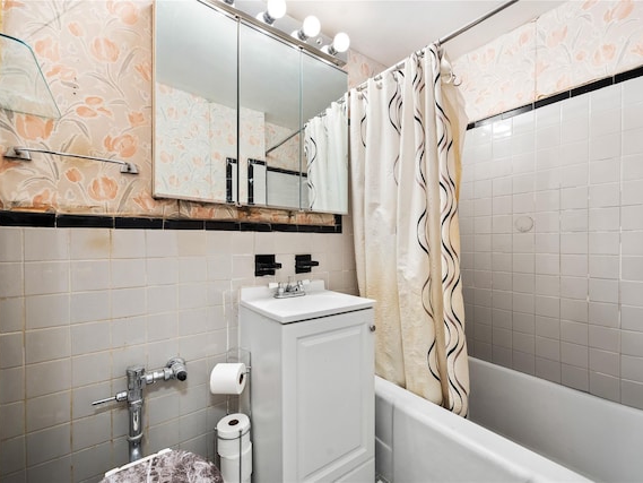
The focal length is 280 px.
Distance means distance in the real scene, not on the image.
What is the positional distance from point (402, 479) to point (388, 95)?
1640 millimetres

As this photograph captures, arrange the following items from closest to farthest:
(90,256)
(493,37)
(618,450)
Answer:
(90,256)
(618,450)
(493,37)

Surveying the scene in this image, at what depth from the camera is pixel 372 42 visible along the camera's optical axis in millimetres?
1680

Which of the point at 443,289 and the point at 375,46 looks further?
the point at 375,46

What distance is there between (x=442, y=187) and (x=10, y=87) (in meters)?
1.40

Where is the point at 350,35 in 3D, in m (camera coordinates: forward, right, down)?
(1.63, 0.18, -1.19)

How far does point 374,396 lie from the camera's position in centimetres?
116

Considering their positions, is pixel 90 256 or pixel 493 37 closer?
pixel 90 256

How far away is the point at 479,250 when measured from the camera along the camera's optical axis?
1817mm

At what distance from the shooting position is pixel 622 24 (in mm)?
1242

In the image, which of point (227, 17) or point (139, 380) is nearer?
point (139, 380)

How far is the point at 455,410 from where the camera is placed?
109cm

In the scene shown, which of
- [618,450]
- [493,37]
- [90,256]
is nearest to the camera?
[90,256]

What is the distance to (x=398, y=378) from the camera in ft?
4.27

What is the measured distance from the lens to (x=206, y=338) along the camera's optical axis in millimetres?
1166

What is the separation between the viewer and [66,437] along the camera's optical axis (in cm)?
93

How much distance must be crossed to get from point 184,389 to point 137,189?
0.78m

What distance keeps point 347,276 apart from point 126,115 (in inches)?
47.9

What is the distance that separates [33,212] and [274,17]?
1.19 metres

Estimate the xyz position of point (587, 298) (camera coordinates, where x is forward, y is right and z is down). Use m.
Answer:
(1.36, 1.33, 0.28)

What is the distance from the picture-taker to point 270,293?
131 centimetres

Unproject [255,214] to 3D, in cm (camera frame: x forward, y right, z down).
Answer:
(130, -29, -12)

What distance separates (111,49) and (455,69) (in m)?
1.99
